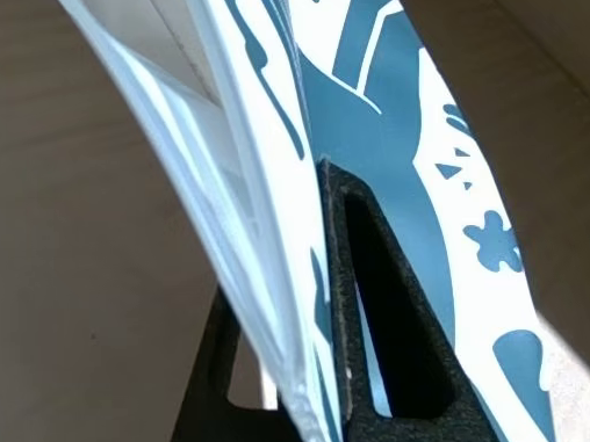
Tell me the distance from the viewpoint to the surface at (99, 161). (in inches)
9.6 inches.
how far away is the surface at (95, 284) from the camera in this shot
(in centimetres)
22.2 centimetres.
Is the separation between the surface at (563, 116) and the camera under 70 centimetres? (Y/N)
Y.
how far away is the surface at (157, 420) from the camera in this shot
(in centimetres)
21.0 centimetres.
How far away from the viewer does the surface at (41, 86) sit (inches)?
9.8 inches.
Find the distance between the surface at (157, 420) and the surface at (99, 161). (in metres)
0.088 metres.
